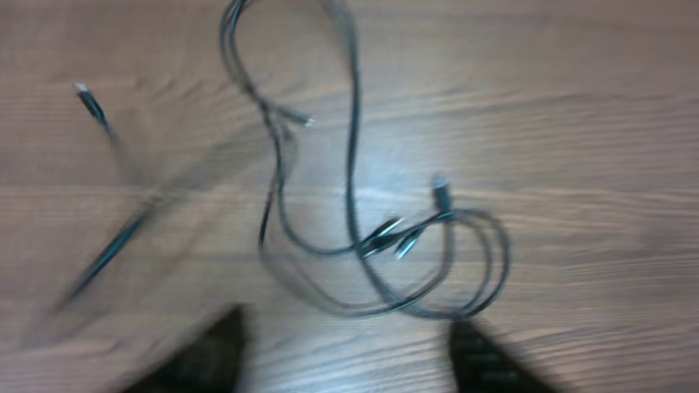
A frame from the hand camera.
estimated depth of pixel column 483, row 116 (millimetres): 421
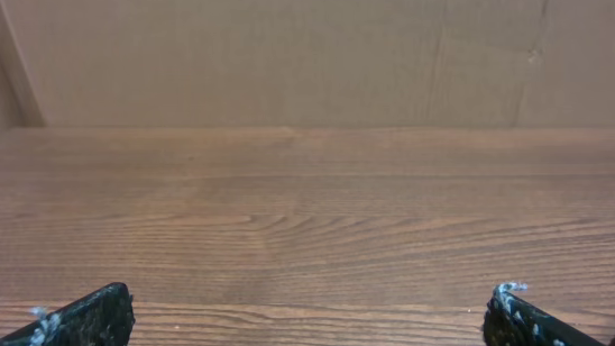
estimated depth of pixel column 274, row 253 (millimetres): 354
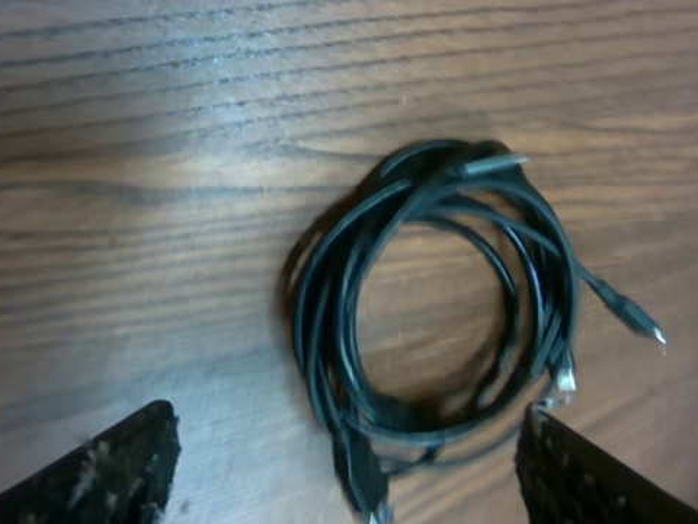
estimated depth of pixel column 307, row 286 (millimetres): 174
